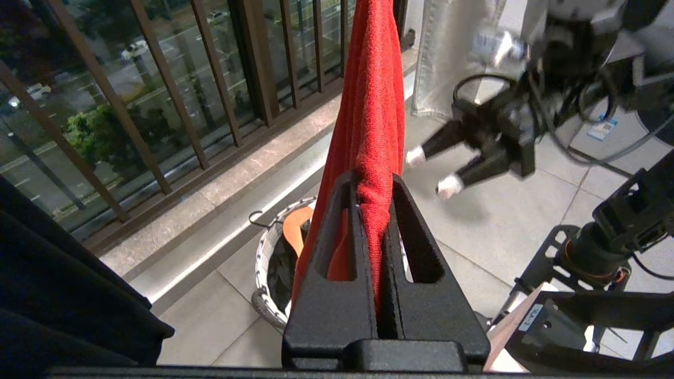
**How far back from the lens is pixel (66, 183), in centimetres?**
80.2

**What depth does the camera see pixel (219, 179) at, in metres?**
1.072

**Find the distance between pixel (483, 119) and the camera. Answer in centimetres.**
36.3

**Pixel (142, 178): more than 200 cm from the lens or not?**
nope

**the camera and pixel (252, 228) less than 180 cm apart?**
yep

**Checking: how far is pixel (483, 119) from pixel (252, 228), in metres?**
1.004

